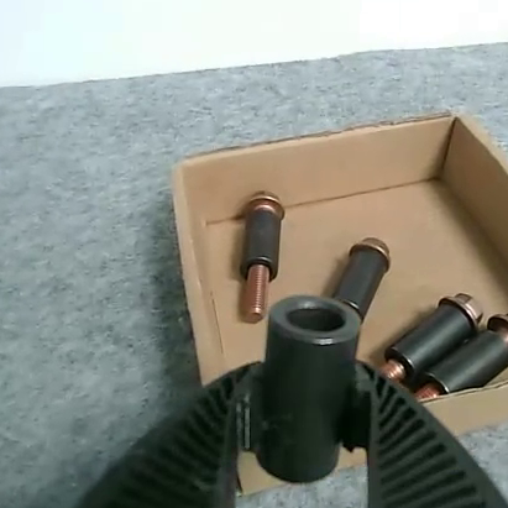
Does the upright sleeve near x=308, y=382 fit in 0.035 meters of space side to side? (Y/N)
Y
Compute the real length of the upright sleeve near x=308, y=382.
0.040 meters
Let me know the depth of the upright sleeve near x=308, y=382.
0.111 meters
